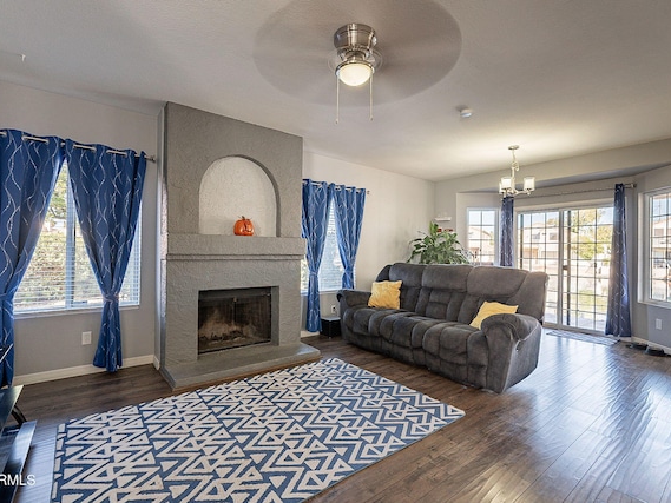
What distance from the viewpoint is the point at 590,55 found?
246 centimetres

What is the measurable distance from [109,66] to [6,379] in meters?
2.81

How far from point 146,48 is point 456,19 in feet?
7.02

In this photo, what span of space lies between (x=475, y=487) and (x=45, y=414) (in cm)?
307

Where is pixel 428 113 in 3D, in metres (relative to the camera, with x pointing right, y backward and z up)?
(0.97, -3.51, 1.44)

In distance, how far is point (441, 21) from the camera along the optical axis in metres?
2.09

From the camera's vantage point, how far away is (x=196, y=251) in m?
3.40

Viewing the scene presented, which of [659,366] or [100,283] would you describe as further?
[659,366]

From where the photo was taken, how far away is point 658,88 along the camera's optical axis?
2.96 m

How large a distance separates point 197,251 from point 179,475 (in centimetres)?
206

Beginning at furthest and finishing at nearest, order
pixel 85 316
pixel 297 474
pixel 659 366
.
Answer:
pixel 659 366 > pixel 85 316 > pixel 297 474

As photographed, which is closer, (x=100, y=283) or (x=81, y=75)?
(x=81, y=75)

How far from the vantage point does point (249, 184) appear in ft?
13.0

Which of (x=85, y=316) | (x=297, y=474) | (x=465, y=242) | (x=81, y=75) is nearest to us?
(x=297, y=474)

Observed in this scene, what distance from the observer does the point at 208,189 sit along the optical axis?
3.67 meters

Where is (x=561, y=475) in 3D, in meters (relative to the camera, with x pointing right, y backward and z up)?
(1.33, -1.99, -1.31)

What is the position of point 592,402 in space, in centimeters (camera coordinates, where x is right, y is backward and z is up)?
(223, -294, -131)

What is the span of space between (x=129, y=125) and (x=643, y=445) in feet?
17.1

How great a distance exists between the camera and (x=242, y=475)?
1.89m

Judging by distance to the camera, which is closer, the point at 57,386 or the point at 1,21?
the point at 1,21

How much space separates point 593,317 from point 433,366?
12.2 feet

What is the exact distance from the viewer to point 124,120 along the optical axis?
349 cm

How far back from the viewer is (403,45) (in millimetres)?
2309
